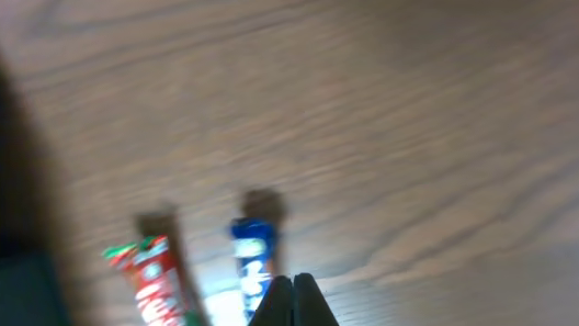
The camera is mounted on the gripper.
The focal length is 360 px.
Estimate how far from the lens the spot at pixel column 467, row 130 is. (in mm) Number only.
236
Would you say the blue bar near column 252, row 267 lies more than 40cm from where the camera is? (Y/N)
N
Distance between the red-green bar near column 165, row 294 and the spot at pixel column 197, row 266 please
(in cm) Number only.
3
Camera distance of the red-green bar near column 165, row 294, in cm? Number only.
23
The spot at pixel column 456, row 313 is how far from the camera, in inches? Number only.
9
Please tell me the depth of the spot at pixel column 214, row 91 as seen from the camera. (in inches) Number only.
10
